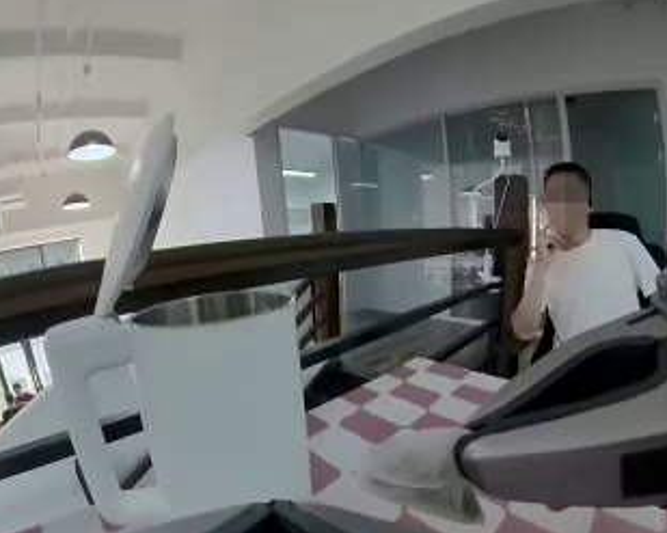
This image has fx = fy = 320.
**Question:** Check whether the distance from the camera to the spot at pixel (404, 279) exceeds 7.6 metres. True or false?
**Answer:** false

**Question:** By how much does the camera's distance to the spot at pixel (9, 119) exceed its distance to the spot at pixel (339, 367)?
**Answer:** about 0.57 metres

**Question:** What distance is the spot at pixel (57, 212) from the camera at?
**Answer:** about 4.82 metres

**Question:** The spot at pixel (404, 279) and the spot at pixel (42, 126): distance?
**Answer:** about 5.77 metres

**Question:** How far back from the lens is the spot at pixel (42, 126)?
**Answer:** about 3.64 metres

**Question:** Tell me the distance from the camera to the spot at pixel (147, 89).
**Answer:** about 4.15 metres

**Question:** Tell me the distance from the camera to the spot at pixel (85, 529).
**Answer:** about 0.21 metres

